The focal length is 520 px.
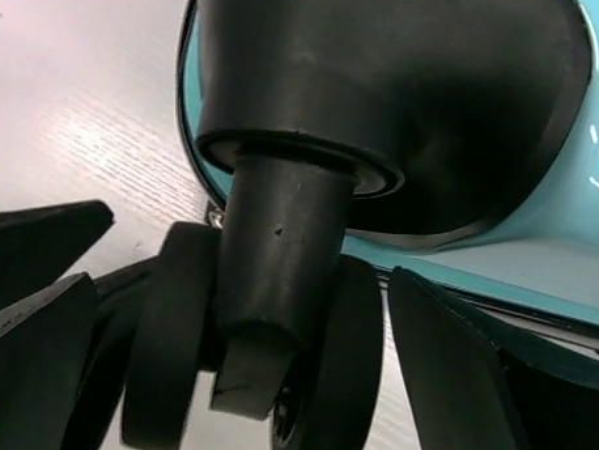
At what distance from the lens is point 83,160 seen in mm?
303

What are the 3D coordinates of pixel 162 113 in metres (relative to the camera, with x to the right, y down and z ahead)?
(-0.085, -0.069, 0.314)

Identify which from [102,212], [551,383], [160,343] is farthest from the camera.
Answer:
[102,212]

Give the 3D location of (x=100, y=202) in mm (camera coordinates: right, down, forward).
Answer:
(-83, -9, 208)

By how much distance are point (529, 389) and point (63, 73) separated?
0.31 metres

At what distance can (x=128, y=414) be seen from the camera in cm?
11.7

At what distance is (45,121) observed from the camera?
11.88 inches

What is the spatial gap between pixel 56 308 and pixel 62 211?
8.7 centimetres

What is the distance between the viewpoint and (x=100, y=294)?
0.505 ft

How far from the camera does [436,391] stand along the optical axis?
113mm

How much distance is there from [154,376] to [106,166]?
8.61 inches

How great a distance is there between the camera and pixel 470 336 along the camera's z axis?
9.7 cm

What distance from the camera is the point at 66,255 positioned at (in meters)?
0.20

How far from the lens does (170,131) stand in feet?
1.03

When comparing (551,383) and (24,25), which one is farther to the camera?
(24,25)

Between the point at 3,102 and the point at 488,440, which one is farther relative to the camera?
the point at 3,102

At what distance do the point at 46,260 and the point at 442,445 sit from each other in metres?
0.16

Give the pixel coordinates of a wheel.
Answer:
(325,377)
